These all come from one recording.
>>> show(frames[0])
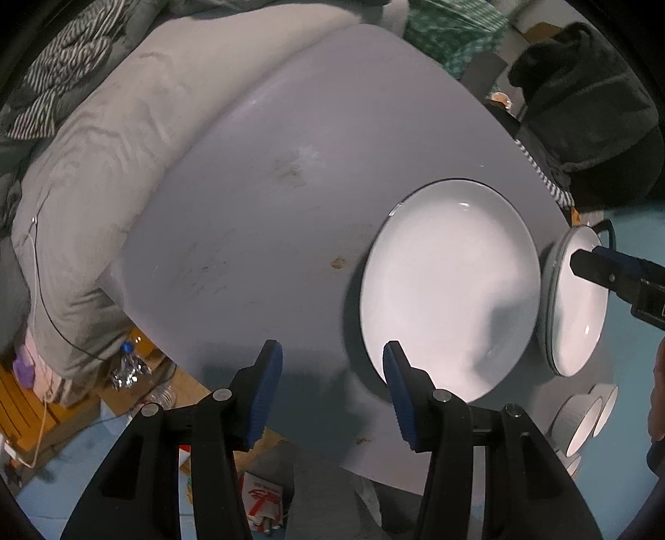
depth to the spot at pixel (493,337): 18 cm
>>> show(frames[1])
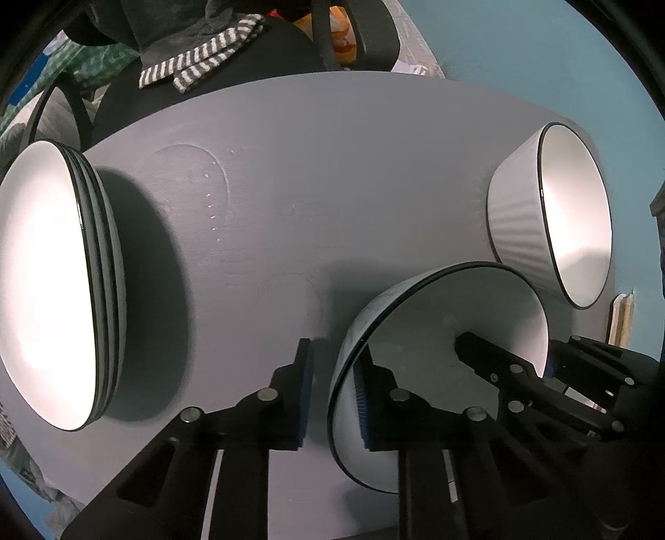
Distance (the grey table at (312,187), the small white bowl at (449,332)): 11 cm
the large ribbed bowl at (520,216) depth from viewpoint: 10 cm
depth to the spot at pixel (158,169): 11 cm
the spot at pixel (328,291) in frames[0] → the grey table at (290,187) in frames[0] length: 8 cm
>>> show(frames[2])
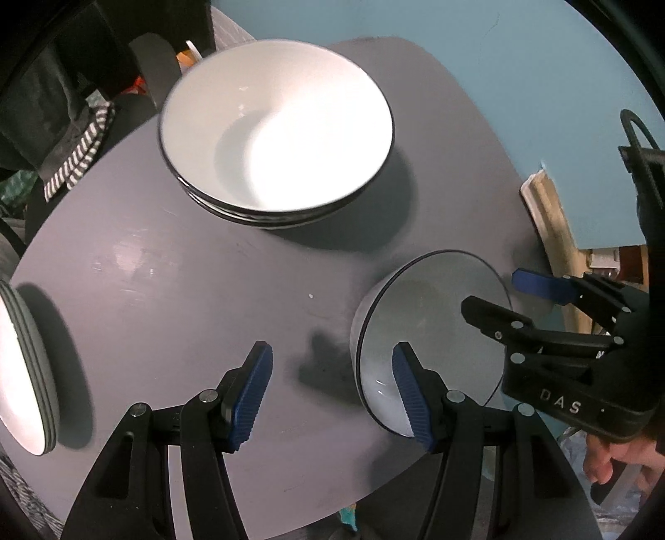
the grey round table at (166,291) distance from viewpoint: 14 cm
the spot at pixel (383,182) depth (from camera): 17 cm
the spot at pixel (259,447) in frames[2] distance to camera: 15 cm
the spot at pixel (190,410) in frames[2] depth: 6 cm
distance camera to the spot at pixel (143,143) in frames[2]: 13 cm
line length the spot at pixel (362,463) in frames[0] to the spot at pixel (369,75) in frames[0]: 36 cm
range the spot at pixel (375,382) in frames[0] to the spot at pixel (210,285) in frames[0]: 15 cm
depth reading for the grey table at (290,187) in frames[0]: 18 cm
